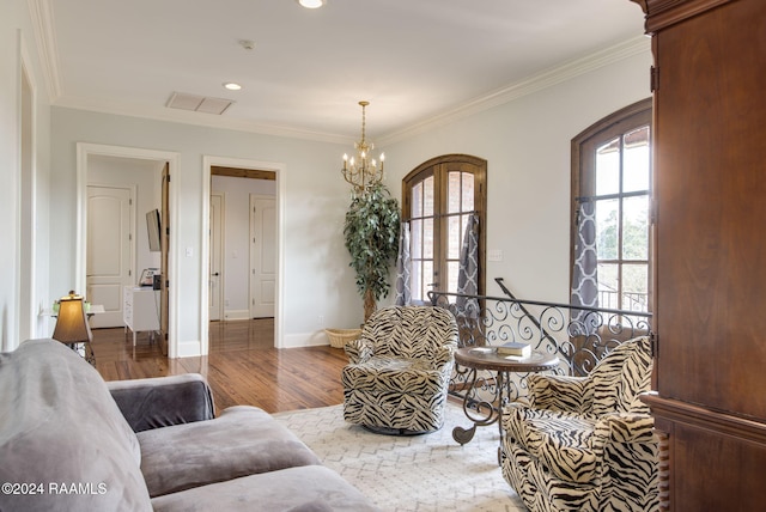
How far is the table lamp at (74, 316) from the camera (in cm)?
318.4
